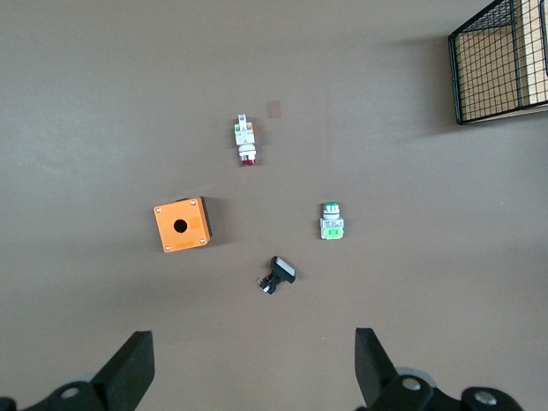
**is the point at pixel [330, 220] closer than 0.99 metres to the camera
Answer in JSON.**
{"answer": true}

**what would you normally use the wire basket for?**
holding or storing things

**Tell me the distance from the viewpoint to pixel [86, 401]. Report lengths in metres. Answer in JSON.**
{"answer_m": 0.099}

**Camera distance of the point at pixel [246, 139]? Report lengths in metres. Answer in JSON.**
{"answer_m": 0.572}

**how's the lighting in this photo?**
soft and fairly even

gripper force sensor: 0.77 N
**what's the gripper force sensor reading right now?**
0.77 N

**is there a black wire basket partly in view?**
yes, part of a black wire basket is showing in the top right corner.

